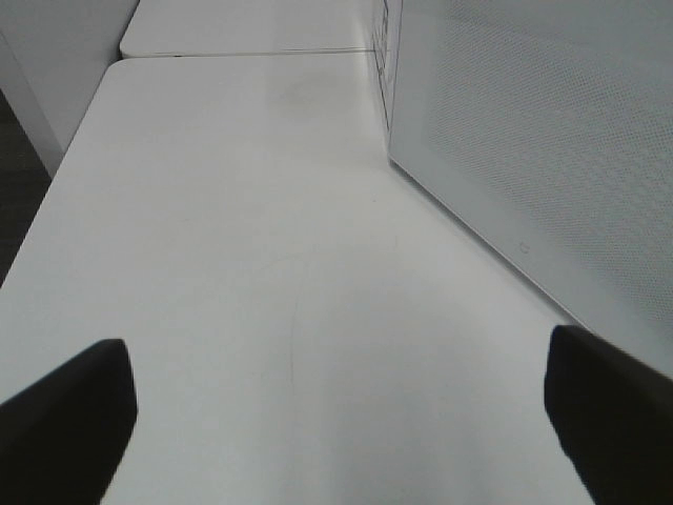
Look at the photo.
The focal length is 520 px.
**Question:** The spot at pixel (608,88) is less than 0.7 m from camera, true? (Y/N)
**Answer:** Y

**Question:** Find which of the spot at pixel (659,350) and the spot at pixel (216,226) lies farther from the camera.
**Answer:** the spot at pixel (216,226)

**Question:** Can you tell how far the spot at pixel (156,419) is from the camera? (Unit: meters)
**Answer:** around 0.365 m

